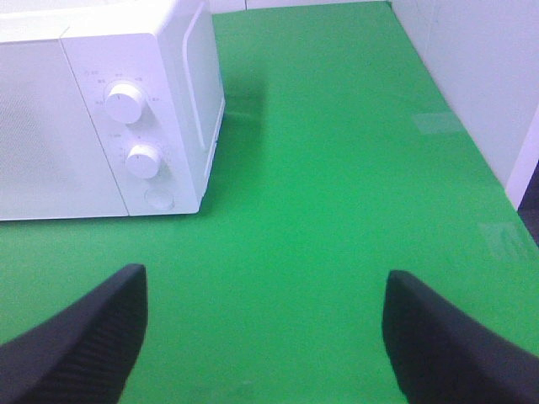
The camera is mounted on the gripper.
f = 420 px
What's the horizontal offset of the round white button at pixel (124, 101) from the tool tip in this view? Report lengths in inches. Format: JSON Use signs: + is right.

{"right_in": -5.4}

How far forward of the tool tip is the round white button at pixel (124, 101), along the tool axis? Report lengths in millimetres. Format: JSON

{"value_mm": 322}

